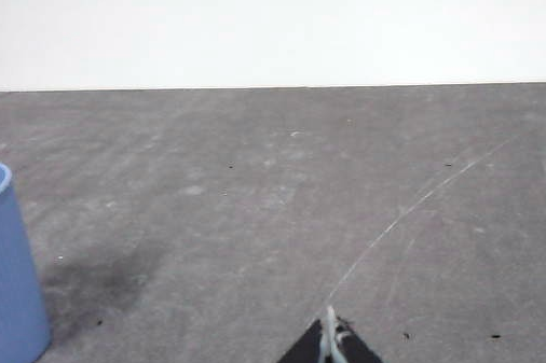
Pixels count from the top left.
Q1. Looking at this photo, what's the depth of the cup in cm? A rough figure will do.
A1. It's 25 centimeters away.

Q2. Relative to the gripper, how far over to the left or right is the cup in cm? A rough figure will do.
A2. Should be 17 centimeters left.

